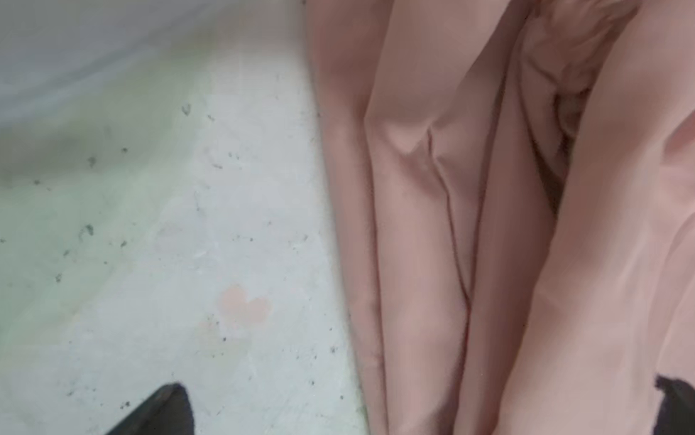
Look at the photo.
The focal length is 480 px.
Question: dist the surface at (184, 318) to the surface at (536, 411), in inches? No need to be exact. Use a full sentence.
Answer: The distance from the surface at (184, 318) to the surface at (536, 411) is 4 in.

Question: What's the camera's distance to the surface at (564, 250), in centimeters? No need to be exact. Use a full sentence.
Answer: From the viewpoint of this photo, the surface at (564, 250) is 13 cm away.

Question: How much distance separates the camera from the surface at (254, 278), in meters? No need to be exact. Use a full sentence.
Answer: The distance from the camera to the surface at (254, 278) is 0.17 m.

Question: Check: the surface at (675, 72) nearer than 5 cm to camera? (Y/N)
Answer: N

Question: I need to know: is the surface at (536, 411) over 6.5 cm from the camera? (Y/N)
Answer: Y

